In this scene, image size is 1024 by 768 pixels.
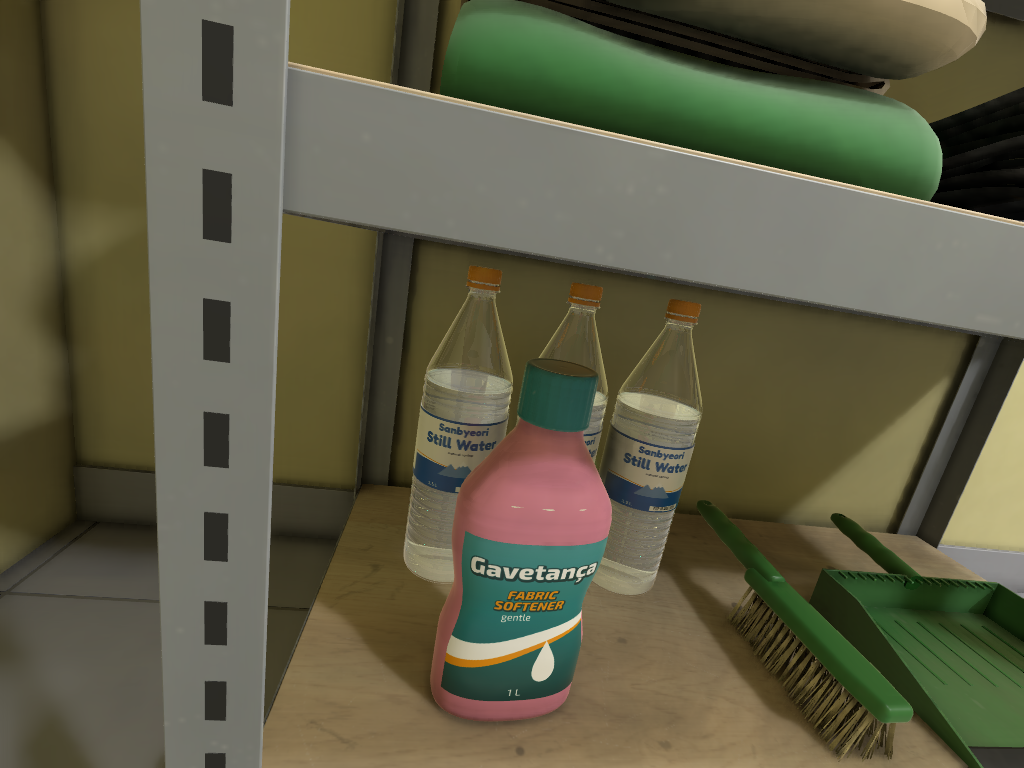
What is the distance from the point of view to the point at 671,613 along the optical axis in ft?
1.632

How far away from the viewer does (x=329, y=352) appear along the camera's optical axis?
613mm

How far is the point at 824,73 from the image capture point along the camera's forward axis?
249 millimetres

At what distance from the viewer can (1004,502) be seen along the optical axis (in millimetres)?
804

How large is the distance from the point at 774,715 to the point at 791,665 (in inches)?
1.99

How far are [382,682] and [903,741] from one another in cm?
43.1

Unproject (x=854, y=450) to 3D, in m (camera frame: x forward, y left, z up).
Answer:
(0.742, -0.537, -0.104)

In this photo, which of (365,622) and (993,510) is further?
(993,510)

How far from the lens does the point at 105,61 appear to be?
0.503 metres

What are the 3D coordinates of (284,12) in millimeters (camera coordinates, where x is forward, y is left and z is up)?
(131, 63, 103)

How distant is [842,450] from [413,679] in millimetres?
710

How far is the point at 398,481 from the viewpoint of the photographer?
2.208ft

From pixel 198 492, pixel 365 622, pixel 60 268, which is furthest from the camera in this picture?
pixel 60 268

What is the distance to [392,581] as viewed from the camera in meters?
0.474

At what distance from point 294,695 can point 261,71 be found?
0.389m

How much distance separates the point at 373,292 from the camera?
0.550 m

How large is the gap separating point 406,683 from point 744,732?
271 millimetres

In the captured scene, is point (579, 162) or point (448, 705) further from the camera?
point (448, 705)

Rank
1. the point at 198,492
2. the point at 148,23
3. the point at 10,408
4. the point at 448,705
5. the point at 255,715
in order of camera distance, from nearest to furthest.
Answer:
1. the point at 148,23
2. the point at 198,492
3. the point at 255,715
4. the point at 448,705
5. the point at 10,408

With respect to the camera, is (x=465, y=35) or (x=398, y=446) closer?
(x=465, y=35)

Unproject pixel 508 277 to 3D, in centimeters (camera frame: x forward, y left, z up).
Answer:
(61.1, 0.5, 13.8)

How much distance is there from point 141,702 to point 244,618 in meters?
0.378

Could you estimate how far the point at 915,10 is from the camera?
196 mm
